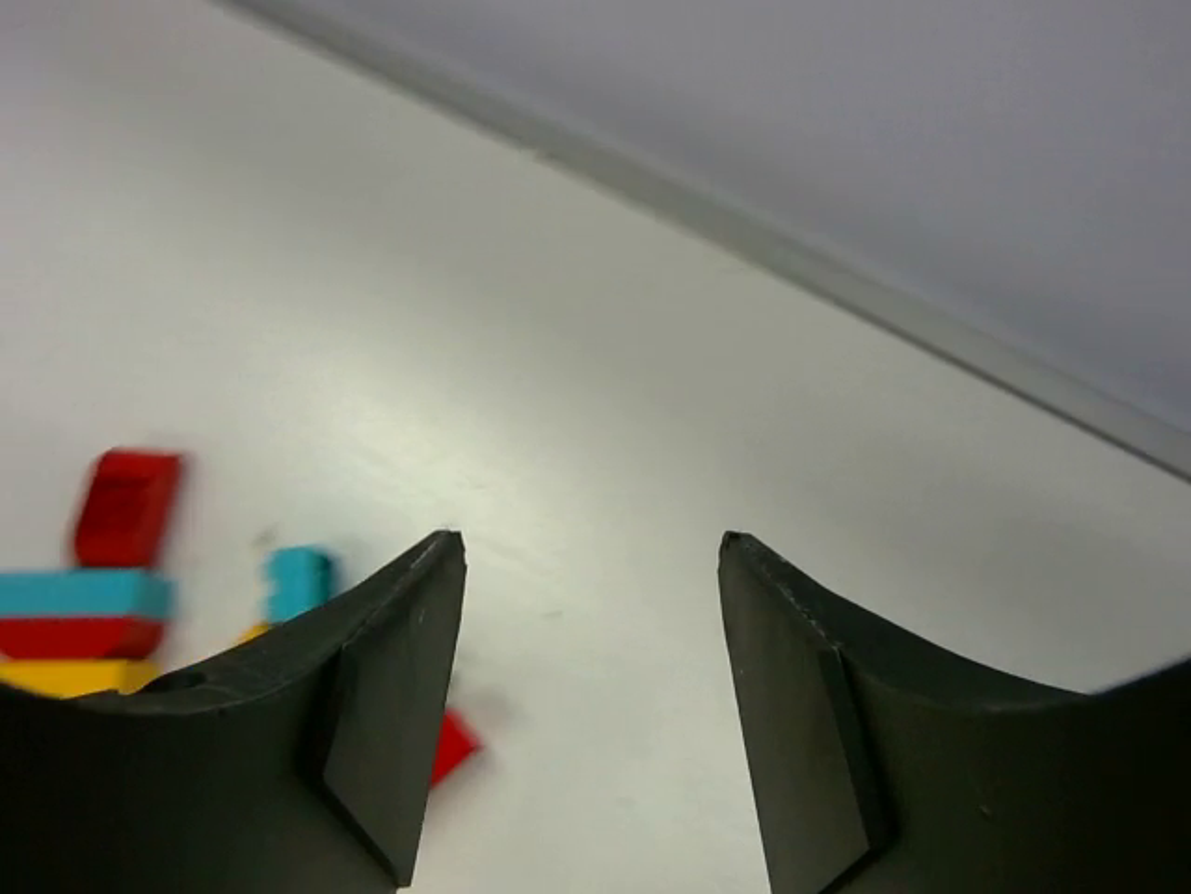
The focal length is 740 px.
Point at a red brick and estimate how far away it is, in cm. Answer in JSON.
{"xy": [127, 507], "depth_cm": 33.3}
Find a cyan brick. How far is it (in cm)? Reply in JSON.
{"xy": [298, 578], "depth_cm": 31.4}
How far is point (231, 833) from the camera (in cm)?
6.0
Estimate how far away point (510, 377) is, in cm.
37.7
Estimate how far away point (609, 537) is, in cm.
35.0
